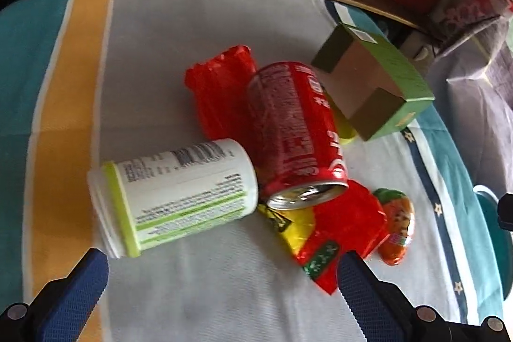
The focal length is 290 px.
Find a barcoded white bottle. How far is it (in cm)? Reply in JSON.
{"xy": [177, 192], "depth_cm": 14.4}
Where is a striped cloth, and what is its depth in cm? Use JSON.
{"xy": [181, 338], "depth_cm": 15.4}
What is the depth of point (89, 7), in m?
0.267
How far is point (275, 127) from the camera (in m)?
0.173
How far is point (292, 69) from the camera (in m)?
0.183
